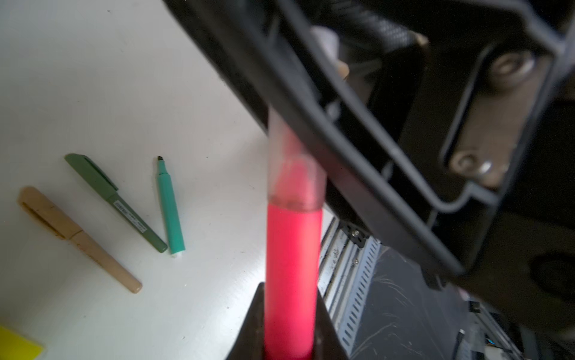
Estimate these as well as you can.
How far away from the viewer does the point at (157,259) sit? Answer: About 0.230m.
How far away from the viewer does the point at (127,196) sit? Answer: About 0.235m.
How far away from the viewer does the point at (210,199) sit? Answer: About 0.283m.
How far away from the viewer does the point at (162,108) sit? Answer: About 0.291m.
How far away from the viewer does the point at (71,216) sit? Answer: About 0.205m.
How far away from the viewer does the point at (214,200) sit? Answer: About 0.285m.
